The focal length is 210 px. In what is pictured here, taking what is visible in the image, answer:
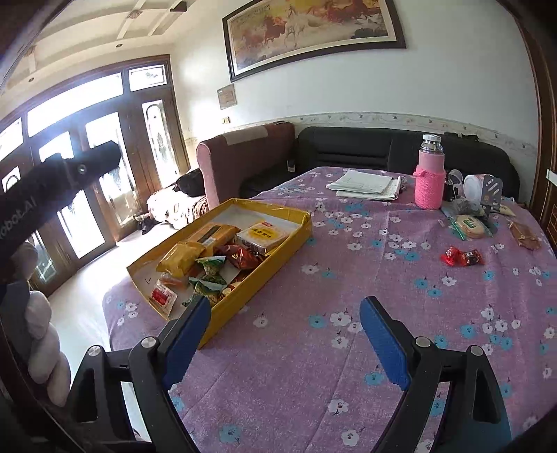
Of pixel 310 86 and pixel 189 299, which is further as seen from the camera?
pixel 310 86

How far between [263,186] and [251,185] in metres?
0.09

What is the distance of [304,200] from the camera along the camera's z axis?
20.37 inches

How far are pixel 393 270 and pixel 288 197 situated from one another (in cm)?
36.0

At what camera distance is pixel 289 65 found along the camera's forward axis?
1532 millimetres

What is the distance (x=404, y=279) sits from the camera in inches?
11.21

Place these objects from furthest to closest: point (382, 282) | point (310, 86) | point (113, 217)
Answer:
point (113, 217) > point (310, 86) > point (382, 282)

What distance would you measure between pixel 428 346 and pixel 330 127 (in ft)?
6.04

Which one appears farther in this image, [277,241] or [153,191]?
[153,191]

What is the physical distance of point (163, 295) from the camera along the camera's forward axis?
0.29 meters

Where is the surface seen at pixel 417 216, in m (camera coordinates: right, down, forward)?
(0.298, -0.052, 0.410)

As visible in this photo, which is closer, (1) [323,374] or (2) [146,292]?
(1) [323,374]

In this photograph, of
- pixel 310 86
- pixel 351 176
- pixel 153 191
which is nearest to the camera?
pixel 351 176

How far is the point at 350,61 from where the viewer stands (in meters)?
1.24

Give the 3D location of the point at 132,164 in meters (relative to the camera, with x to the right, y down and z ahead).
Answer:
(-2.111, -1.037, 2.296)

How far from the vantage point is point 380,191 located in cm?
53.3

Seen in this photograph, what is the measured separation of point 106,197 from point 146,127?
1130 millimetres

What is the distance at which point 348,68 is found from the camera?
129.2 cm

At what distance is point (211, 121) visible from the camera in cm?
245.9

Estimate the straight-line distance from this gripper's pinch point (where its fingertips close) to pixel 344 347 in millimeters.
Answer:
139

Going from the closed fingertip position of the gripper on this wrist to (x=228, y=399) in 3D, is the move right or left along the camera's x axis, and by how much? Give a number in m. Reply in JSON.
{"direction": "left", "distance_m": 0.059}

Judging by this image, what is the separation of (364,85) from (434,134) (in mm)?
681

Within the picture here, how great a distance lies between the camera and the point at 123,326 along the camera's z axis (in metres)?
0.26

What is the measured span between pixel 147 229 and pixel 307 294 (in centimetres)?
281.8

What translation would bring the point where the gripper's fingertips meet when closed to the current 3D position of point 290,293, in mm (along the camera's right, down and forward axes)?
(8, 41, 172)

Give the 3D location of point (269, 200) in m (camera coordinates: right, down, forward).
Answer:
(-0.039, -0.103, 0.560)

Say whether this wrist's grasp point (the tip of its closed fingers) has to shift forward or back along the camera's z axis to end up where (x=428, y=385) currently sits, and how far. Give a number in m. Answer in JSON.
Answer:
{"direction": "back", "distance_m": 0.083}
